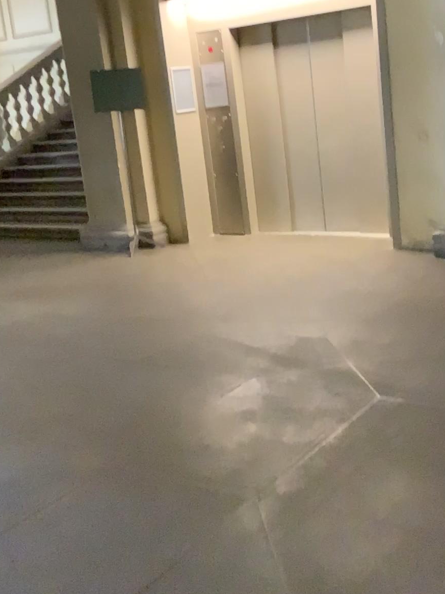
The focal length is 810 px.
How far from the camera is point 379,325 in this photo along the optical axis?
16.0ft

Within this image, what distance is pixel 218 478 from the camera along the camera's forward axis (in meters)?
3.26

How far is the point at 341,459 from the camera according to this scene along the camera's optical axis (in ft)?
10.8

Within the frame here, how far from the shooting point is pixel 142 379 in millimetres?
4485

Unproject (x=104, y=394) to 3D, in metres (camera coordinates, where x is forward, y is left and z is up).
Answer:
(4.33, 0.61, -0.50)

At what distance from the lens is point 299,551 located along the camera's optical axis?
2.70m

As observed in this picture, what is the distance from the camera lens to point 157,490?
10.6ft

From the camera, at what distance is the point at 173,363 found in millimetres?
4657

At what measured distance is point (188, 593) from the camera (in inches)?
101

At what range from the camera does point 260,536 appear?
282cm
